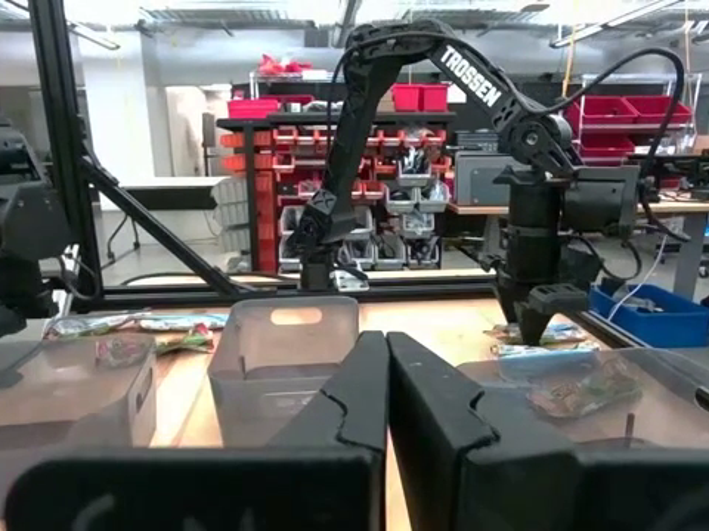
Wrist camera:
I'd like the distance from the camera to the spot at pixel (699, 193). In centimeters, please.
282.5 centimeters.
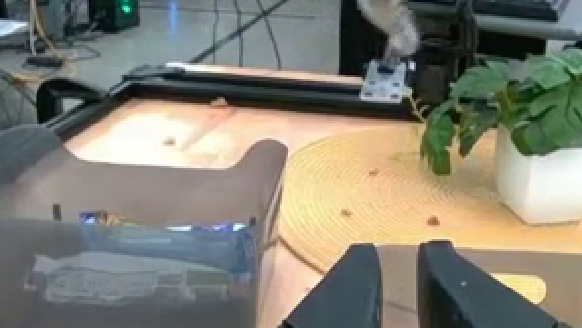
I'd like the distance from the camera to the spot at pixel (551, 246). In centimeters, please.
47.7 centimeters.
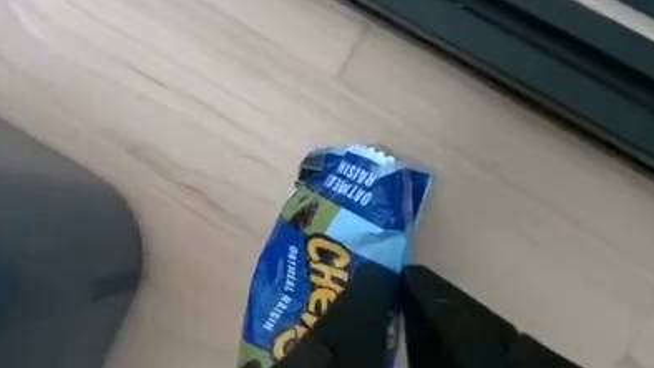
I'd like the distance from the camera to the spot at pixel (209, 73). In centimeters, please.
14.4 centimeters.
